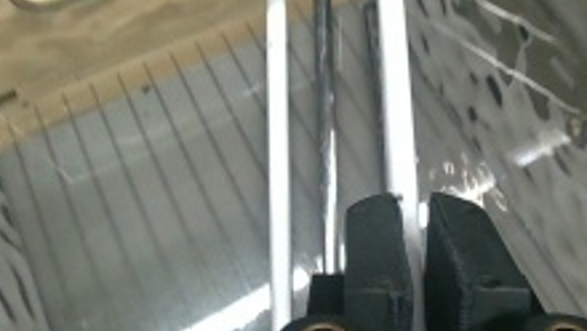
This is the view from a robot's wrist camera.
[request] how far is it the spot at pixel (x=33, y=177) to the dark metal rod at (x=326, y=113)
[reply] 10.2 cm
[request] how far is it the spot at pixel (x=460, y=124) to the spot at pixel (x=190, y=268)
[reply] 10.4 cm
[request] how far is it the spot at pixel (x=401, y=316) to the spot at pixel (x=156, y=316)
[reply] 12.3 cm
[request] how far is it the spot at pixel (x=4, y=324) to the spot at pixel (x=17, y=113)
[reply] 8.7 cm
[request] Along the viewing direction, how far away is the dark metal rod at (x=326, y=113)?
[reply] 20.7 cm
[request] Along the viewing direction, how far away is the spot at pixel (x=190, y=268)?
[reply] 18.8 cm
